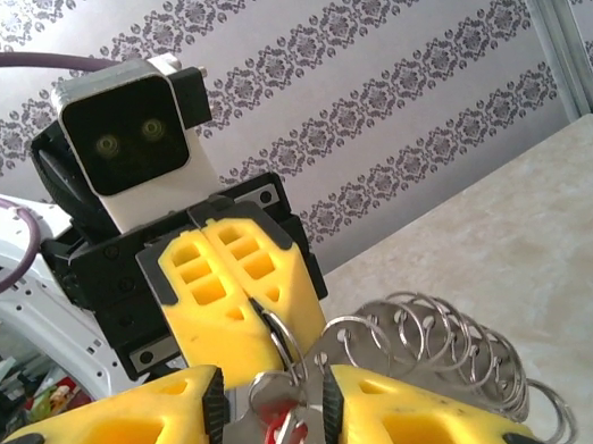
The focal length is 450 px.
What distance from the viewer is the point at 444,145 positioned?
31.49 inches

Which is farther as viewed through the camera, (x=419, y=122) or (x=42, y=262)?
(x=419, y=122)

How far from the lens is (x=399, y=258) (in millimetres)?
708

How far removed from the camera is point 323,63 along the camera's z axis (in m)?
0.723

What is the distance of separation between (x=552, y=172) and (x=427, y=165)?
19.7 centimetres

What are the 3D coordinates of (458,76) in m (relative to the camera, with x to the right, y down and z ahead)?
(0.272, -0.245, 0.764)

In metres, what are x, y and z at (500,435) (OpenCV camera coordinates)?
(0.029, 0.030, 0.065)

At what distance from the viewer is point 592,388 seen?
0.388 metres

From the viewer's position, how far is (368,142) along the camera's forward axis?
0.778 m

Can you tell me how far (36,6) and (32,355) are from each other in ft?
3.253

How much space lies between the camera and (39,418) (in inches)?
34.86

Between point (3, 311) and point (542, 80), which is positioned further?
point (542, 80)

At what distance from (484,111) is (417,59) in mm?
155

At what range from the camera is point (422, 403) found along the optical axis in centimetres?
7.4

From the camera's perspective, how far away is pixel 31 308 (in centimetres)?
45.1

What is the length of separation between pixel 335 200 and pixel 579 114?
1.482 ft

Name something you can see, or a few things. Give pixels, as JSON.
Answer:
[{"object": "key", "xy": [289, 441]}]

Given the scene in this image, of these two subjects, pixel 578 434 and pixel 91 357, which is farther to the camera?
pixel 91 357
